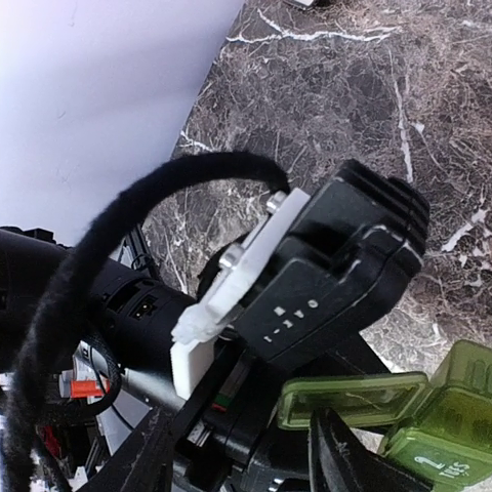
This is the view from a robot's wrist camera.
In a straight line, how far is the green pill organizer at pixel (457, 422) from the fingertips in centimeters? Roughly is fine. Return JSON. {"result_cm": 7}
